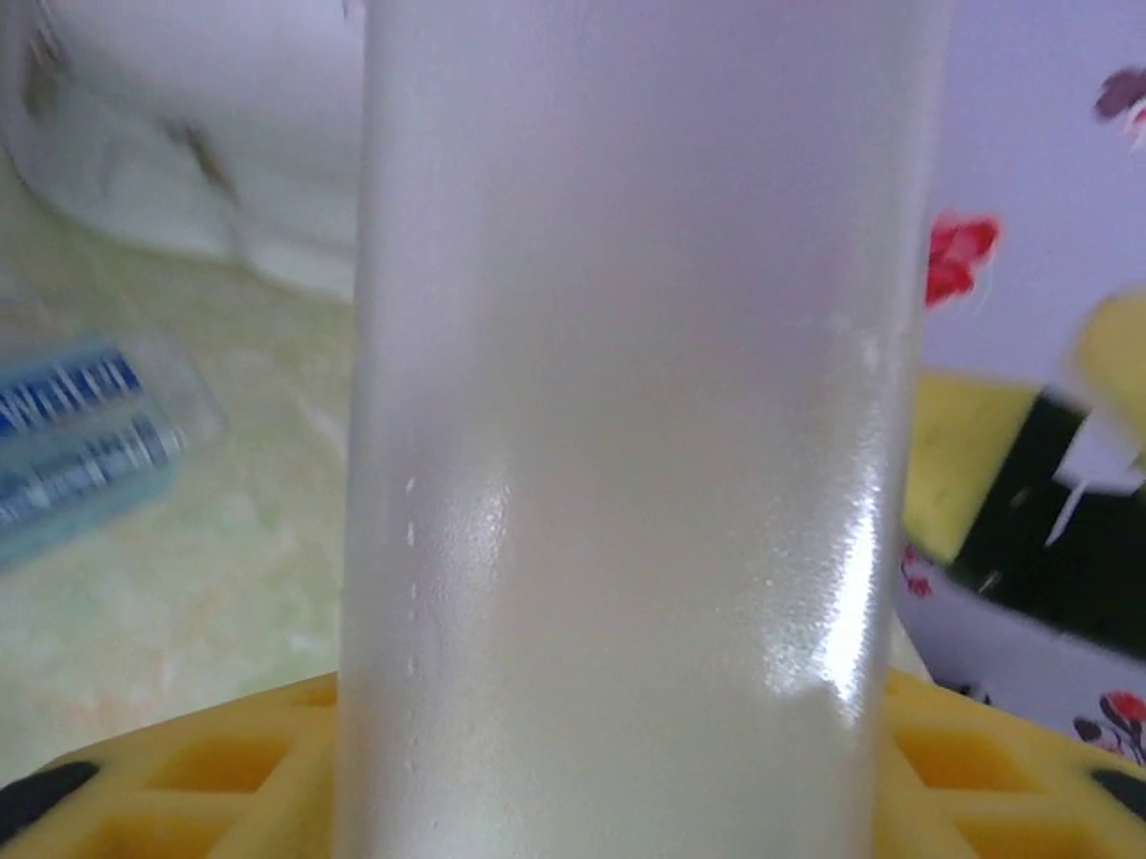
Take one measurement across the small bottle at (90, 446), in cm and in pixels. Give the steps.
Actual size ≈ 5.8 cm
Endpoints: (46, 348), (120, 513)
Size in the image = √((120 - 46)² + (513 - 348)²) = 181 px
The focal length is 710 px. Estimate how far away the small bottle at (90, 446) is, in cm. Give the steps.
Distance from the camera = focal length · actual size / size in the image = 710 · 5.8 / 181 = 22.8 cm
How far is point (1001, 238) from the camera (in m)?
0.54
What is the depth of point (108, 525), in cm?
26.3
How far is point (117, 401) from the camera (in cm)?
22.7
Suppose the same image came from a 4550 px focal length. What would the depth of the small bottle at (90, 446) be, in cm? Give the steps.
Distance from the camera = focal length · actual size / size in the image = 4550 · 5.8 / 181 = 145.8 cm
